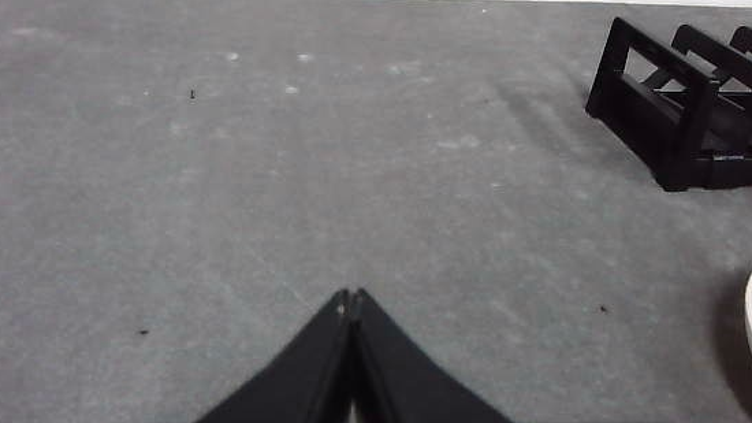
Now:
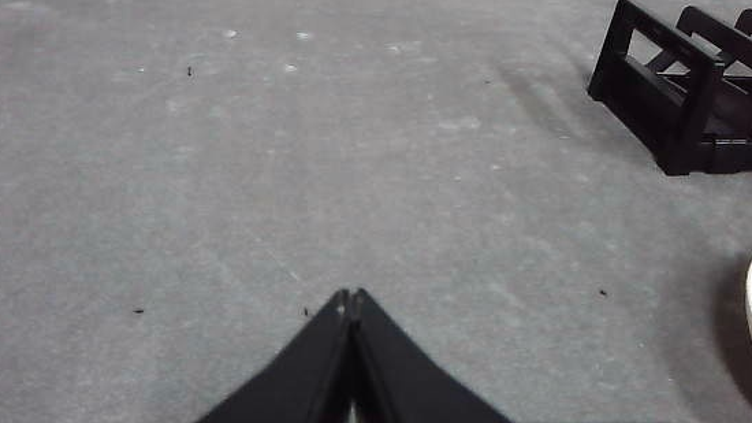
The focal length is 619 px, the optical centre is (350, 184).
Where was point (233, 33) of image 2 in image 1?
[235, 56]
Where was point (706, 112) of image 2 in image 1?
[702, 129]
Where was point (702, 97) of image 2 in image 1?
[698, 114]
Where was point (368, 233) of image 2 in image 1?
[369, 252]
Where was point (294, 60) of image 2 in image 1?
[295, 82]
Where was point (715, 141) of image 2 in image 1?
[713, 157]
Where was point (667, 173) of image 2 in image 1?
[666, 189]
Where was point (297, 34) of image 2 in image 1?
[298, 56]
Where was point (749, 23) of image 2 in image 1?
[744, 41]
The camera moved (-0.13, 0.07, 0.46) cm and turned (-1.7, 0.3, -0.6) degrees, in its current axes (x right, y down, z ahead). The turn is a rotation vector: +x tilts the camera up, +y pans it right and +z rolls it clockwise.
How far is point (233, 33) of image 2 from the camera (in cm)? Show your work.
Same point in image 1: (235, 56)
Lens distortion: small
Corrected for the turn = (235, 56) rotated by (1.7, -0.3, 0.6) degrees = (232, 35)
Shift in y = 35 - 33 = 2 px, too small to triangulate
Depth ≈ 54.4 cm
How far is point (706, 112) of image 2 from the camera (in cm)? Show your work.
Same point in image 1: (702, 129)
Lens distortion: small
Corrected for the turn = (702, 129) rotated by (1.7, -0.3, 0.6) degrees = (699, 114)
Shift in x = 699 - 706 = -7 px, too small to triangulate
Depth ≈ 38.8 cm
